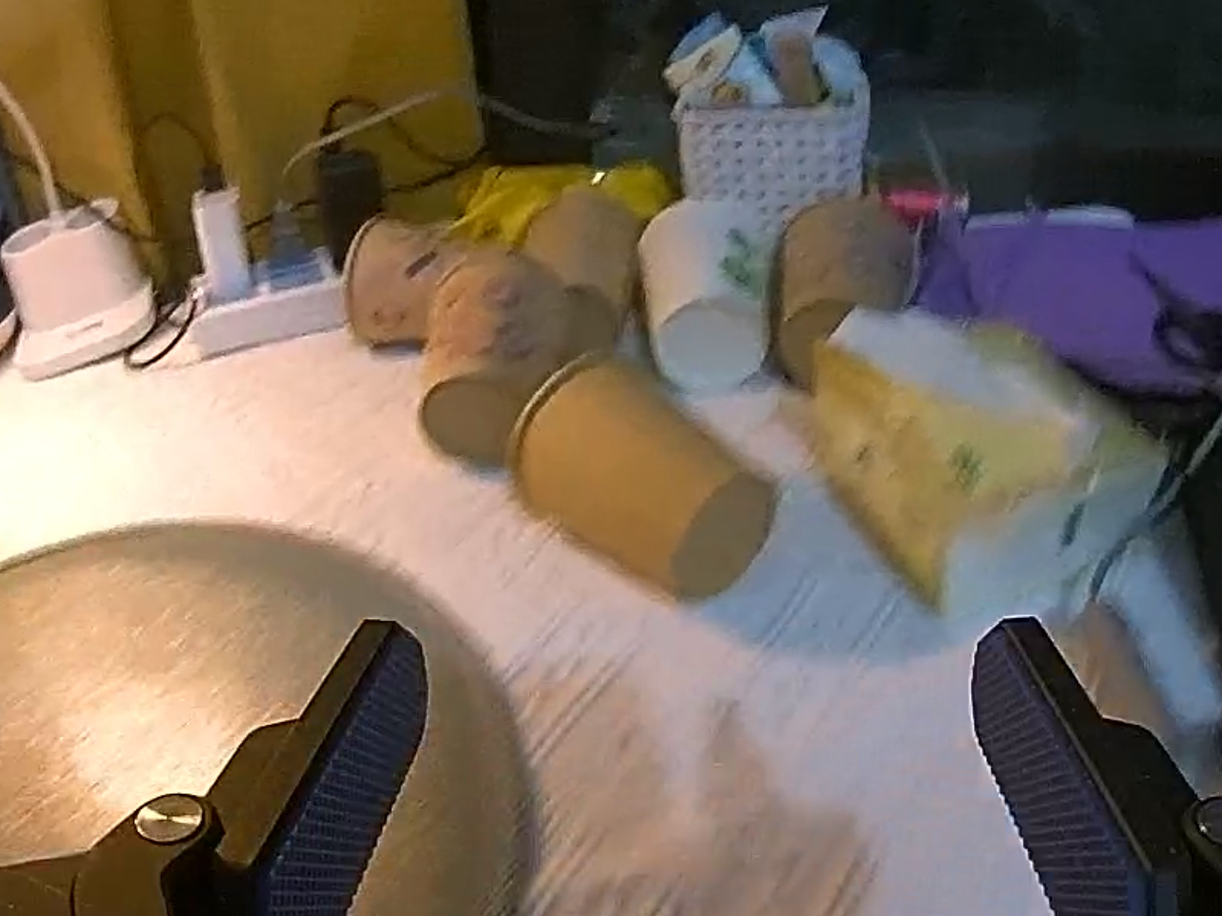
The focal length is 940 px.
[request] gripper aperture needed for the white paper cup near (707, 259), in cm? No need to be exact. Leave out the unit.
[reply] 6
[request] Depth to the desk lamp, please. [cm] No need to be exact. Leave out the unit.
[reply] 51
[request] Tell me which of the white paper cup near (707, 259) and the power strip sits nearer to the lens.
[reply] white paper cup
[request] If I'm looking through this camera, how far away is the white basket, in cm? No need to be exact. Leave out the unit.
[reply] 49
